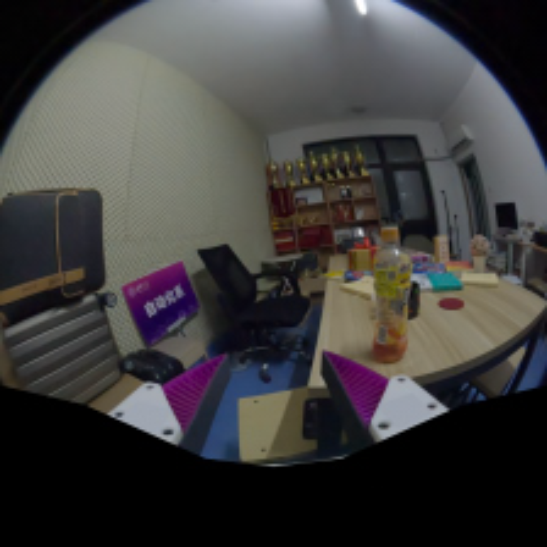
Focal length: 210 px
1. Identify whichever of the point at 235,352 and the purple sign at 167,299 lies farther from the camera.
The point at 235,352.
2. If you stretched a string from the purple sign at 167,299 straight to the black office chair at 245,294, how long would it be?
2ft.
3. So how far away from us is the black office chair at 245,294 in this picture?
6ft.
4. Tell me how far into the scene the point at 384,115 sits, measured from the camera.
9ft.
5. Please determine how far apart the point at 235,352 and the stocked shelf at 318,201 are.
9ft.
6. Estimate the camera's range to the point at 128,245.
3ft.
7. How far back from the lens is the stocked shelf at 318,201?
11ft.
